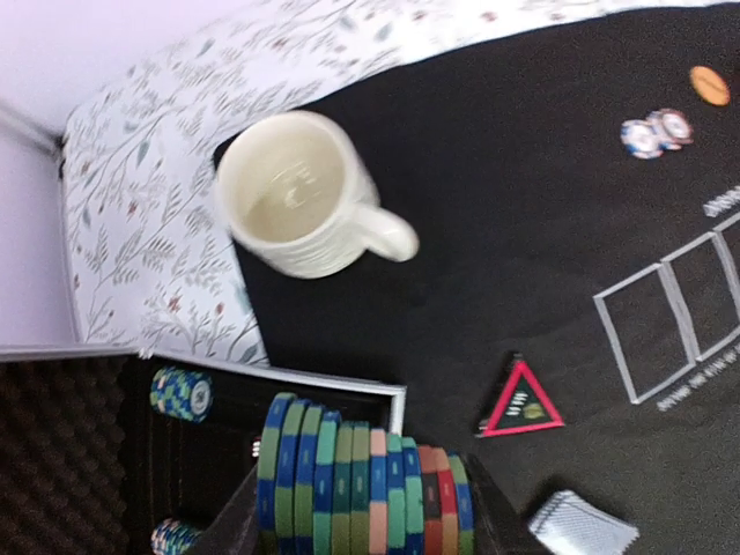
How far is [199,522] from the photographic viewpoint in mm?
268

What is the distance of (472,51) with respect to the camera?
318 millimetres

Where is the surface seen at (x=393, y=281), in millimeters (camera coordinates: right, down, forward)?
(20, 7, 297)

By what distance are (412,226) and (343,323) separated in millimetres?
91

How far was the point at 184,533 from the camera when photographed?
0.836 feet

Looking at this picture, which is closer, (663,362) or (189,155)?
(663,362)

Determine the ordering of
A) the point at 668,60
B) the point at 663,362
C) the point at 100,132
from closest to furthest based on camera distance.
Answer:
1. the point at 663,362
2. the point at 668,60
3. the point at 100,132

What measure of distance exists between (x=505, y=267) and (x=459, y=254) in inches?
1.46

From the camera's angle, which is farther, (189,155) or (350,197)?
(189,155)

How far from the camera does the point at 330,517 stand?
63mm

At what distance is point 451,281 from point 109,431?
0.292 metres

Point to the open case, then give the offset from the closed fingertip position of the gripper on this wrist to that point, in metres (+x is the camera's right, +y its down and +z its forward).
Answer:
(69, 452), offset (-0.201, 0.070, 0.101)

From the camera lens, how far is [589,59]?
30.2 centimetres

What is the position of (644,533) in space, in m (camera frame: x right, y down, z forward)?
(0.244, 0.229, 0.233)

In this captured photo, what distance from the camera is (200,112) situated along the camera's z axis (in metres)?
0.348

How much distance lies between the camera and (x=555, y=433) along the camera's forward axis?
0.862 ft

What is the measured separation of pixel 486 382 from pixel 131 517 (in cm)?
31.9

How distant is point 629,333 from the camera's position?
0.266m
